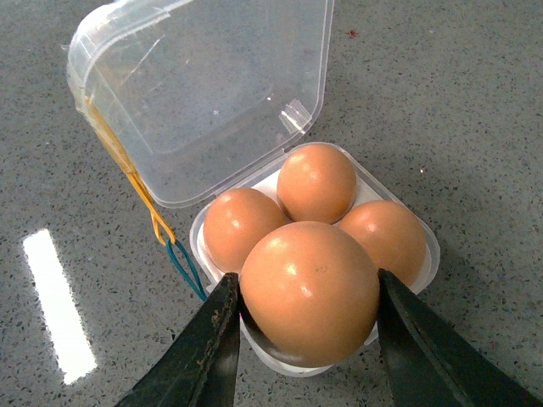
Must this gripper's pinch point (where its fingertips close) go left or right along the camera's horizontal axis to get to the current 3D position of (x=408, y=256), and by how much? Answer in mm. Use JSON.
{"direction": "right", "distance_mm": 50}

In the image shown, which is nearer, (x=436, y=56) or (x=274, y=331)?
(x=274, y=331)

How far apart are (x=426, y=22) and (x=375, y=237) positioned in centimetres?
27.2

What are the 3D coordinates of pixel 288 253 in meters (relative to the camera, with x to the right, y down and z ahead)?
(0.004, 0.012, 0.088)

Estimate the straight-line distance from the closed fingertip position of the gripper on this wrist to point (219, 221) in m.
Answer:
0.066

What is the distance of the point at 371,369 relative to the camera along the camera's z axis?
170 millimetres

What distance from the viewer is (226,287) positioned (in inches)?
3.46

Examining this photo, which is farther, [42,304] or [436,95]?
[436,95]

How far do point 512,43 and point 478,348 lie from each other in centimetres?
26.3

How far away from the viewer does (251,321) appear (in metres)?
0.091

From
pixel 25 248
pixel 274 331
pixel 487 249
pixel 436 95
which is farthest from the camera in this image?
pixel 436 95

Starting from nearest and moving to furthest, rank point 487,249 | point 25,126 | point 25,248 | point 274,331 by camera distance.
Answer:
point 274,331 → point 487,249 → point 25,248 → point 25,126

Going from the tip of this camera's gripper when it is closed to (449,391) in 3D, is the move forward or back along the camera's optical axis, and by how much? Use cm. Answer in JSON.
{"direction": "back", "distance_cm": 3.8}

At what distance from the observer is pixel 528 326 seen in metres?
0.173

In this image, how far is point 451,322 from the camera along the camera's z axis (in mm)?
178

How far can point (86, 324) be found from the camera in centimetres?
19.6

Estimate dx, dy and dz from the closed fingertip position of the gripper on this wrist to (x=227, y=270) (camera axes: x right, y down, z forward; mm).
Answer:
(-29, 7, 61)

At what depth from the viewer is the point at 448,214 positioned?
21.0 cm

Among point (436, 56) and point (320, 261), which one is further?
point (436, 56)

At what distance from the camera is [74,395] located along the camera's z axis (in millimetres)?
177

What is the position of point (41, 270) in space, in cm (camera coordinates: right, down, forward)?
(-14.9, 4.1, 21.5)

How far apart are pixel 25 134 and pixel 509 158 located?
373 millimetres

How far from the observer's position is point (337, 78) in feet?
0.934

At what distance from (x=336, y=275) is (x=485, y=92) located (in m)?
0.254

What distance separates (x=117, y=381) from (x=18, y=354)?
2.53 inches

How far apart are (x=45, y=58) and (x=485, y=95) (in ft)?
1.324

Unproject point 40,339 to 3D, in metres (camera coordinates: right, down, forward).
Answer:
(-0.134, 0.077, 0.194)
